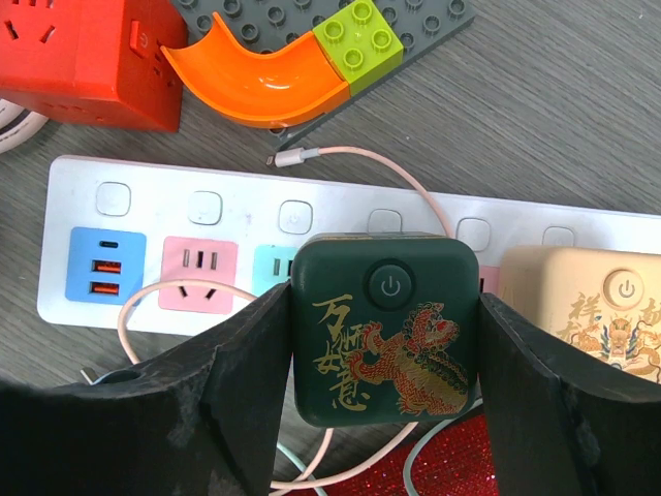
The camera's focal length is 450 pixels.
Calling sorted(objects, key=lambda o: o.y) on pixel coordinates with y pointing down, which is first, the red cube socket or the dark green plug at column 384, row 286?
The red cube socket
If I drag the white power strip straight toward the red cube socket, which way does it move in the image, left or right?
Left
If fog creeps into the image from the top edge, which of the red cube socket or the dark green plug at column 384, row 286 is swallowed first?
The red cube socket
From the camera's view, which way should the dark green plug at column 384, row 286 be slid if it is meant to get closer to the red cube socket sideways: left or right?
Left
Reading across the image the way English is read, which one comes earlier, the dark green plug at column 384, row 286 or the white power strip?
The white power strip
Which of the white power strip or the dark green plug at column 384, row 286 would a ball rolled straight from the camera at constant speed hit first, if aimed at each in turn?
The dark green plug
